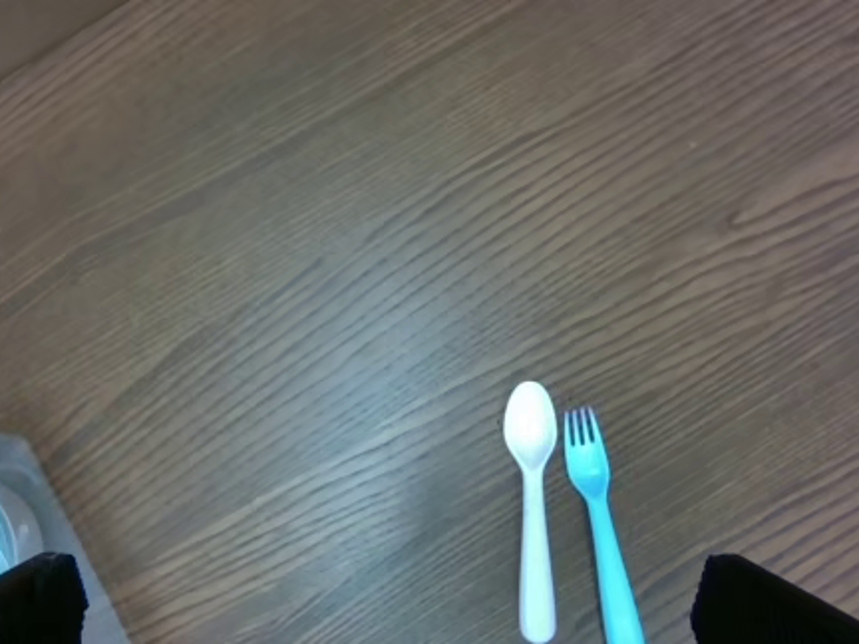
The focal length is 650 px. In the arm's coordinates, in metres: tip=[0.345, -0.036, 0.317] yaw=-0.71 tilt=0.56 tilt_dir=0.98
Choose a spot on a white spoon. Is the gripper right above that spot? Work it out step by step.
White spoon: pixel (531, 414)
Where the gripper would land: (418, 471)
Offset right in the image ~ 0.071 m
Offset up in the image ~ 0.037 m
Image right, in the arm's axes = (cos(yaw), sin(yaw)) = (cos(-0.71), sin(-0.71)) = (0.758, -0.652)
Image up, in the arm's axes = (-sin(yaw), cos(yaw)) = (0.652, 0.758)
Move = offset right * image right + offset up * image up = 0.071 * (0.758, -0.652) + 0.037 * (0.652, 0.758) = (0.078, -0.018) m
Target = tip + move = (0.345, -0.036) + (0.078, -0.018) = (0.423, -0.054) m
Distance to move = sqrt(0.078**2 + (-0.018)**2) = 0.080 m
Lined up (within 0.02 m)? 0.080 >= 0.02, so no
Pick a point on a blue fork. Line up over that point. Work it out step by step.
Blue fork: pixel (585, 446)
Where the gripper would land: (418, 471)
Offset right in the image ~ 0.104 m
Offset up in the image ~ 0.017 m
Image right, in the arm's axes = (cos(yaw), sin(yaw)) = (cos(-0.71), sin(-0.71)) = (0.758, -0.652)
Image up, in the arm's axes = (-sin(yaw), cos(yaw)) = (0.652, 0.758)
Move = offset right * image right + offset up * image up = 0.104 * (0.758, -0.652) + 0.017 * (0.652, 0.758) = (0.090, -0.055) m
Target = tip + move = (0.345, -0.036) + (0.090, -0.055) = (0.435, -0.091) m
Distance to move = sqrt(0.090**2 + (-0.055)**2) = 0.105 m
Already lined up (within 0.02 m)? 0.105 >= 0.02, so no
